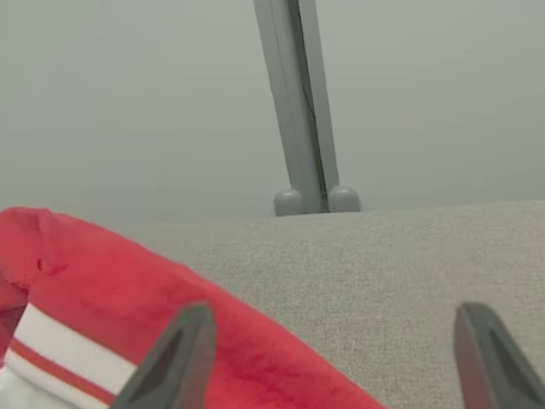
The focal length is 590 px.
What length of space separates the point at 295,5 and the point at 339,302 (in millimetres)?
460

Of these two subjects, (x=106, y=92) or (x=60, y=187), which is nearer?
(x=106, y=92)

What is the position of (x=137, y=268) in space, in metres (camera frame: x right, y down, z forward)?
(-0.041, 0.020, 0.184)

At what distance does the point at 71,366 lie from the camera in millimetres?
176

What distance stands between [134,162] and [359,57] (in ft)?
1.07

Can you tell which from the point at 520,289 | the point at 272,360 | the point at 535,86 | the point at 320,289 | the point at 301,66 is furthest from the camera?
the point at 301,66

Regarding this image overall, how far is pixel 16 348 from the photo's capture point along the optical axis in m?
0.18

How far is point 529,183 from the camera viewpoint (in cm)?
70.7

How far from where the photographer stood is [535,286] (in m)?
0.30

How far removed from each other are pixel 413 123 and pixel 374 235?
349mm

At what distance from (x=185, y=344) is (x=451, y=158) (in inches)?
26.35

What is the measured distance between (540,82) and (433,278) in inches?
16.66

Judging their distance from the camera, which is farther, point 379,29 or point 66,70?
point 66,70

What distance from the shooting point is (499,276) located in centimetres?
31.7

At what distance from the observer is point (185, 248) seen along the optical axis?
41.7cm

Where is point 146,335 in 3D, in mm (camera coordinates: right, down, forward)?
(-37, 38, 175)

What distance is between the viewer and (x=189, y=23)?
712 millimetres

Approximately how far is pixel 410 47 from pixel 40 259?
0.56 meters

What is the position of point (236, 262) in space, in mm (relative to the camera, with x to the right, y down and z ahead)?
(-24, 38, 385)

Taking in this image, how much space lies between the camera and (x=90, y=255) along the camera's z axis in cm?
19.0

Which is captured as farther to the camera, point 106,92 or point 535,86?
point 106,92

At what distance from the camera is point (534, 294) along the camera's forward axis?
0.30 metres

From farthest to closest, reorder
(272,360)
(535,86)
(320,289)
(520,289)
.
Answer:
1. (535,86)
2. (320,289)
3. (520,289)
4. (272,360)
